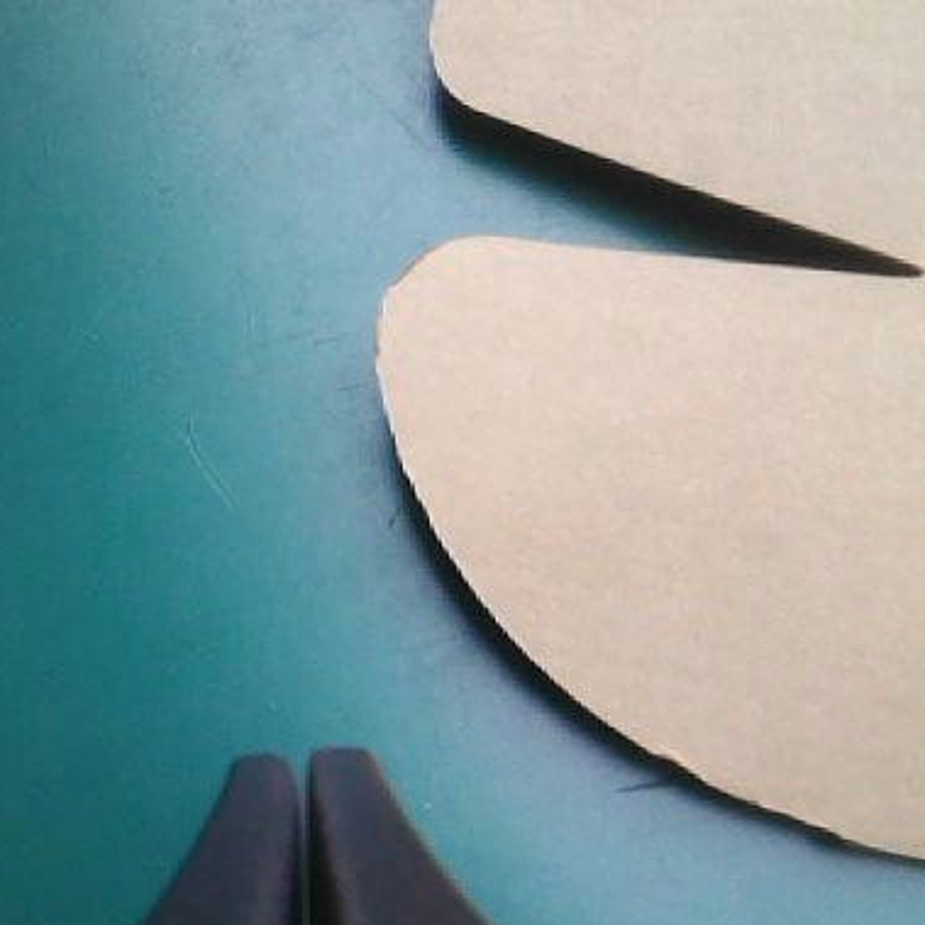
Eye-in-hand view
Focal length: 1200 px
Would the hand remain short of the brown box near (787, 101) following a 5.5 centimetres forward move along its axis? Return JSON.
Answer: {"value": true}
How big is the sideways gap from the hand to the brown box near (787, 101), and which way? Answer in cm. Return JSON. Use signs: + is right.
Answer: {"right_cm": 9.1}
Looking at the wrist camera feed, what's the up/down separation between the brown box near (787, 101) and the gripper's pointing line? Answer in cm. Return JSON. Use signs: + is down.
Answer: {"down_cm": -6.6}
